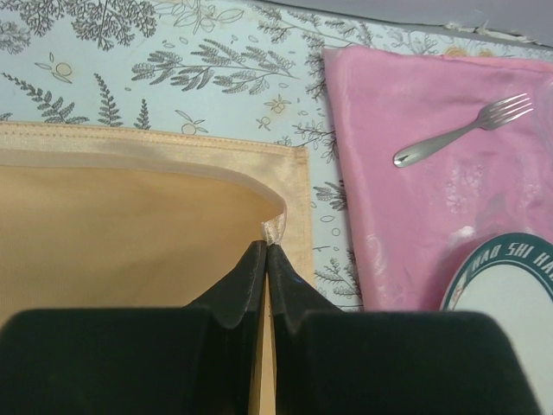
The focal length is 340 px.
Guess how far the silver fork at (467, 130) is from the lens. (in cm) About 29.3 cm
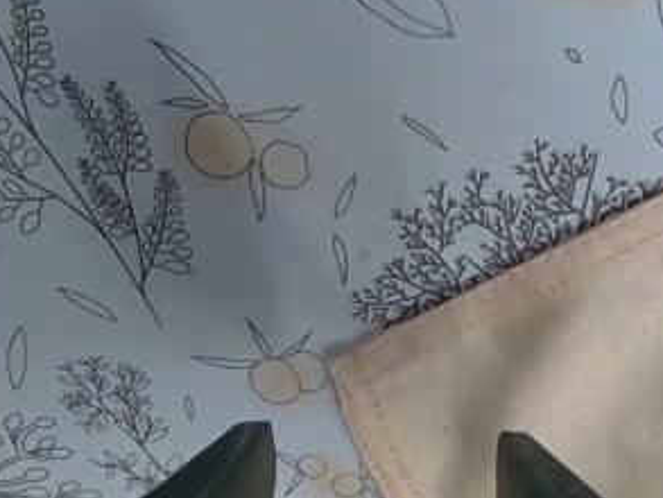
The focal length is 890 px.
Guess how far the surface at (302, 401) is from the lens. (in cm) About 17.2 cm
